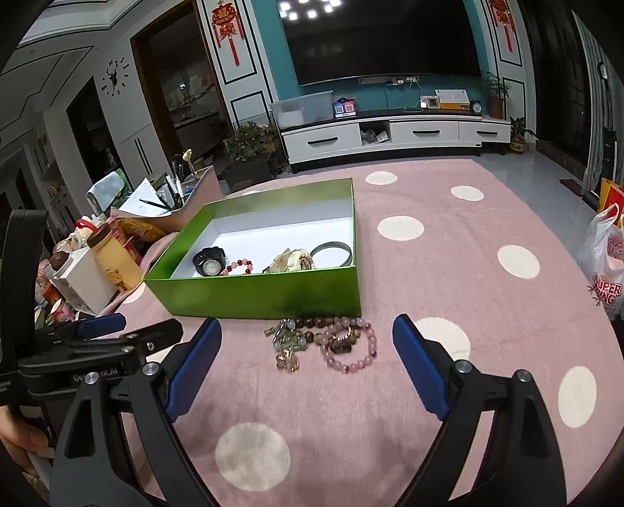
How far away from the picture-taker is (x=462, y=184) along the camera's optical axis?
41.6cm

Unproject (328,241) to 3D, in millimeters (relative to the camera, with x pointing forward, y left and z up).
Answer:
(347, -30, 17)

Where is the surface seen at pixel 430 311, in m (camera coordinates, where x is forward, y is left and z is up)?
(0.227, -0.130, -0.061)

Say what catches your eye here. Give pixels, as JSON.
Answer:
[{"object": "purple bead bracelet", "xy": [351, 346]}, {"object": "brown bead strand", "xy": [312, 323]}]

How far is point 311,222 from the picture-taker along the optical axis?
41.2 centimetres

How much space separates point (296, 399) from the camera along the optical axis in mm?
190

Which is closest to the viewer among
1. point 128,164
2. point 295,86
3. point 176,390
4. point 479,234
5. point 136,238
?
point 176,390

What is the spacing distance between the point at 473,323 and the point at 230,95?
233.2 centimetres

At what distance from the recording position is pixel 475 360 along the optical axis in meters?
0.168

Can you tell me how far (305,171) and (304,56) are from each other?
3.371 ft

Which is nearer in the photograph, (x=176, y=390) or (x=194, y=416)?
(x=176, y=390)

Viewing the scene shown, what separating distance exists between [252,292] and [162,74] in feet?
14.993

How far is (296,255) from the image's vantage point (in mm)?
284

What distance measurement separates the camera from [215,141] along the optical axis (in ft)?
10.909

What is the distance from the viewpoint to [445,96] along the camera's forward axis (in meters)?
1.518

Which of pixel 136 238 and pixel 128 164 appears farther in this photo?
pixel 128 164

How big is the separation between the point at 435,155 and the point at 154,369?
2126 millimetres

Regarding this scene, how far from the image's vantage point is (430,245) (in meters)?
0.304
